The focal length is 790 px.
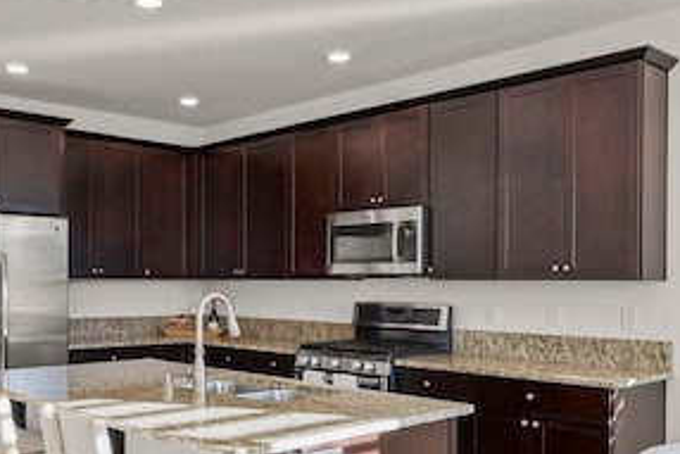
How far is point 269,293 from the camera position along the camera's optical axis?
6.21 m

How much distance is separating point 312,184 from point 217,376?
243cm

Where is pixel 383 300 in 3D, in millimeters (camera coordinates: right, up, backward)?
(279, -503, -5393)

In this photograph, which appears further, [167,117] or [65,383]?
[167,117]

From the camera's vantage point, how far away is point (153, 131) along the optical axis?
6420mm

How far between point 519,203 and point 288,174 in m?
1.84

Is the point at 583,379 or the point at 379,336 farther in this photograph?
the point at 379,336

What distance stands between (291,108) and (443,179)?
5.90 ft

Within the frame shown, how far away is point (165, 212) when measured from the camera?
611cm

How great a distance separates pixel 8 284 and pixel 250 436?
10.2 feet

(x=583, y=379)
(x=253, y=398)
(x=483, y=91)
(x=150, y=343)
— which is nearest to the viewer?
(x=253, y=398)

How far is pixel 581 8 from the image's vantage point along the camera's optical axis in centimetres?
405

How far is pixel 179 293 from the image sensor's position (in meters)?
6.56

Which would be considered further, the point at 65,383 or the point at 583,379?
the point at 583,379

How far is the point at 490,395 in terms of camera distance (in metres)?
4.04

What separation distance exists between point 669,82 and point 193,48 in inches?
96.3

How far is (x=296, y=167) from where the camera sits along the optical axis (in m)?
5.58

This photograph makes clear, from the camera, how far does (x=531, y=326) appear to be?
15.2ft

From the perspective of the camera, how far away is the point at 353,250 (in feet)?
16.9

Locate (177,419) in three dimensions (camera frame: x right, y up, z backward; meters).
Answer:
(-0.49, -0.58, -2.29)

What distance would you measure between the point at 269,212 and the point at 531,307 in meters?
2.02

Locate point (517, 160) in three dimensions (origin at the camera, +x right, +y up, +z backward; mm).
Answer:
(909, 339, -4362)

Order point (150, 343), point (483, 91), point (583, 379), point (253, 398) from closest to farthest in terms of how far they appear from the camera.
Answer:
point (253, 398) → point (583, 379) → point (483, 91) → point (150, 343)
